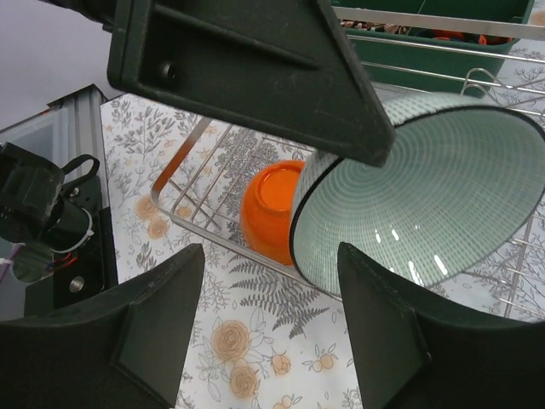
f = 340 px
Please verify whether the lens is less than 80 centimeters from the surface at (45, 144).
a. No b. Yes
b.

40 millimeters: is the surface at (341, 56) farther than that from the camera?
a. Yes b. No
a.

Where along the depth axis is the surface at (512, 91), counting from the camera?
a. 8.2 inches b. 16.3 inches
b.

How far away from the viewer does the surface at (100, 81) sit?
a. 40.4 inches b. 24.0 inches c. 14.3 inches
b.

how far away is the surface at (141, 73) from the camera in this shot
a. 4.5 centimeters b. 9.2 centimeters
b.

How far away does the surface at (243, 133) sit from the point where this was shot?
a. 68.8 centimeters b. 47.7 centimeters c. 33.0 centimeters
b.

